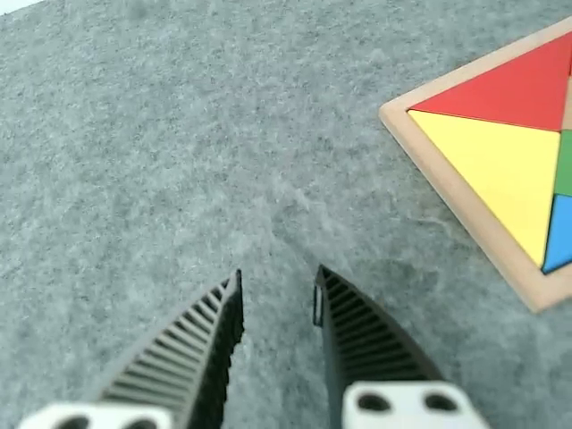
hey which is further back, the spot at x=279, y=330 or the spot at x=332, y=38 The spot at x=332, y=38
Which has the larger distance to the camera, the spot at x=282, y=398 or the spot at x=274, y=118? The spot at x=274, y=118
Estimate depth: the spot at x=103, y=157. 21.6 centimeters
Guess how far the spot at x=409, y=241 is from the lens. 17.4 centimeters
